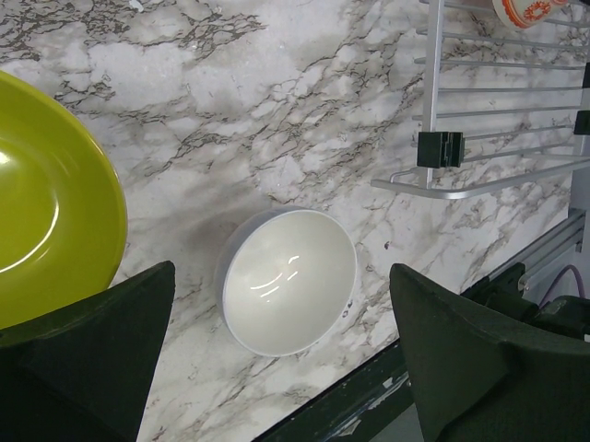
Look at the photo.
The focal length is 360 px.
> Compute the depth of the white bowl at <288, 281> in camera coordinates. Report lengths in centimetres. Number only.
34.8
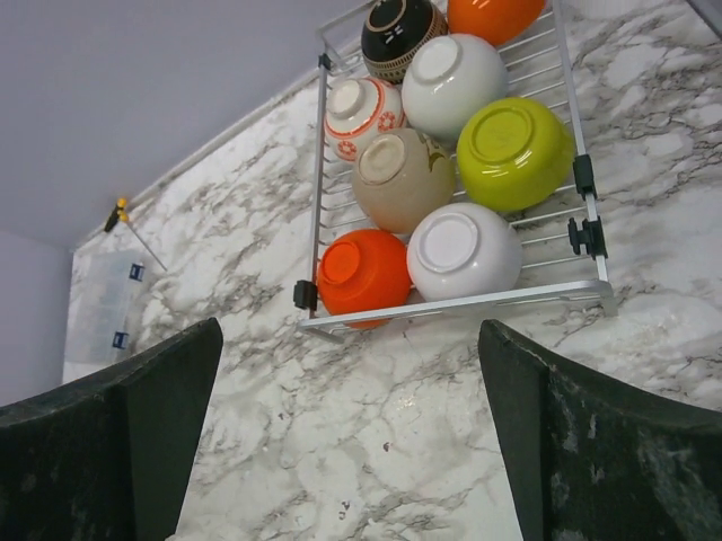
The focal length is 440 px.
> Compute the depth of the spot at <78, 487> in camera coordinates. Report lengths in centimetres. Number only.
7.8
